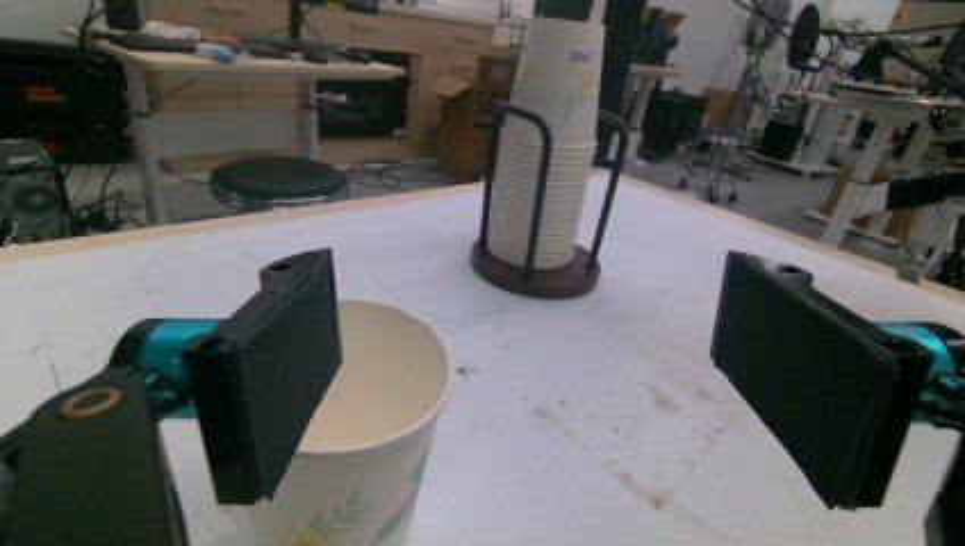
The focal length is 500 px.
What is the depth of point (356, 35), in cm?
248.4
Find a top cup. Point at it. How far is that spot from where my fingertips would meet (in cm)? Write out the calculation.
Where the fingertips would meet: at (524, 305), depth ≈ 11.4 cm
Top cup: at (561, 60), depth ≈ 32.5 cm
Forward = object depth - fingertip depth = 32.5 - 11.4 = 21.1 cm
Right of the fingertips ≈ 4.2 cm
Down from the fingertips ≈ -14.8 cm
Straight-line distance = √(forward² + right² + down²) = √(21.1² + 4.2² + (-14.8)²) = 26.1 cm
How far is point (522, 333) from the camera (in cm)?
32.9
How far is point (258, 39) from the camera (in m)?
1.665
